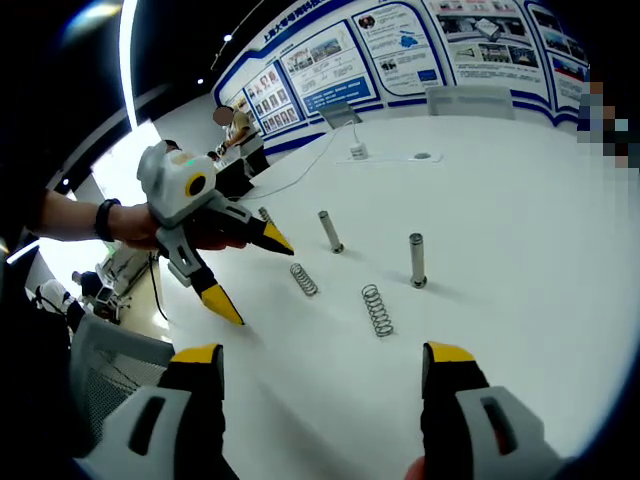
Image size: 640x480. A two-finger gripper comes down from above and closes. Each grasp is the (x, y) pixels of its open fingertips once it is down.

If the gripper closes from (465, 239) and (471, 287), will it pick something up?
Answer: No

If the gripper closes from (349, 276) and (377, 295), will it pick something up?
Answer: No

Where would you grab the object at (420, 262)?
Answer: [[389, 260], [447, 265]]

